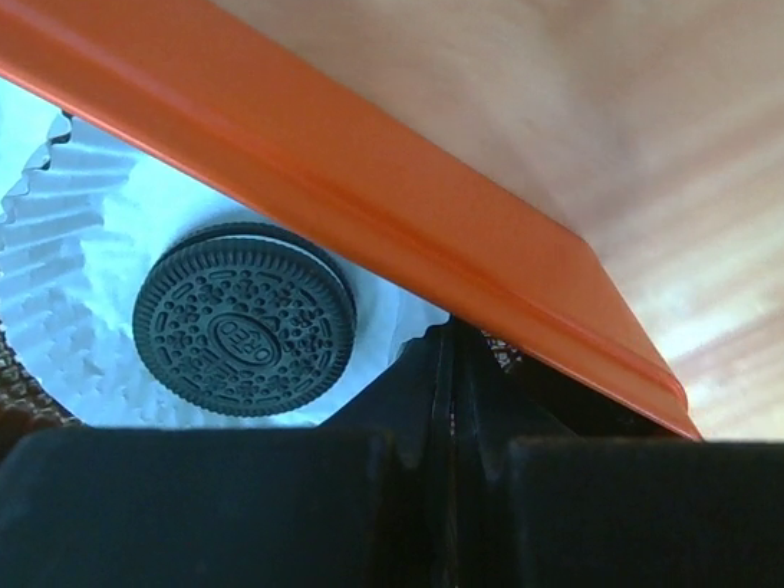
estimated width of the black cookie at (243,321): 5 cm
